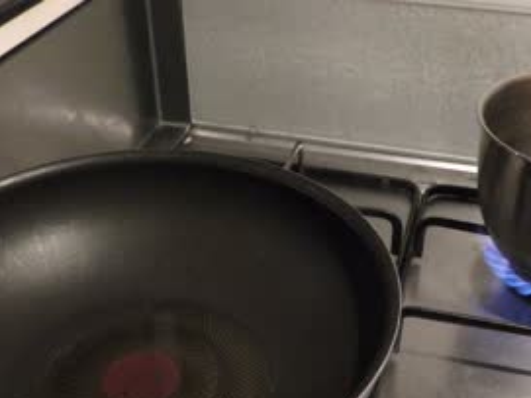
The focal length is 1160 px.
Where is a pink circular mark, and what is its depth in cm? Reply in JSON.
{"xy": [142, 379], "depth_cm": 62.9}
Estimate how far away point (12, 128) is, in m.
0.725
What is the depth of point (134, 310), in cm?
67.4
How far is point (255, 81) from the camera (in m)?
0.882
